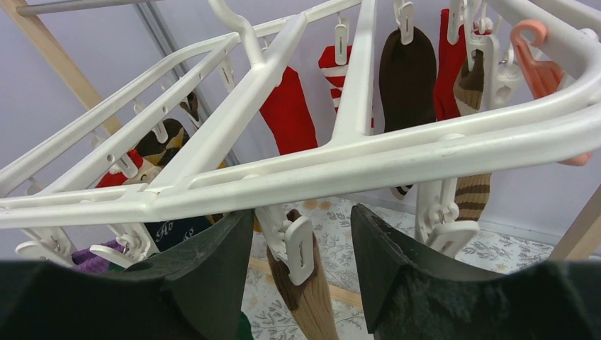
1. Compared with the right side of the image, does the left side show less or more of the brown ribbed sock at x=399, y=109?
Less
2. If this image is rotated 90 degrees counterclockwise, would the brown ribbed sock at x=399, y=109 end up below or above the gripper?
Above
